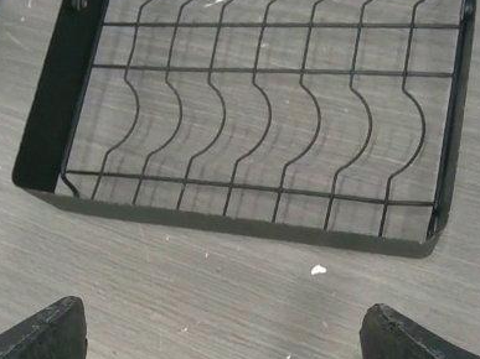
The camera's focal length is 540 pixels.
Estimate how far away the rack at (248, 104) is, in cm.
37.9
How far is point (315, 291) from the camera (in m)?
0.370
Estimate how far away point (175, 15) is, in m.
0.432
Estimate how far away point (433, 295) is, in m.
0.349
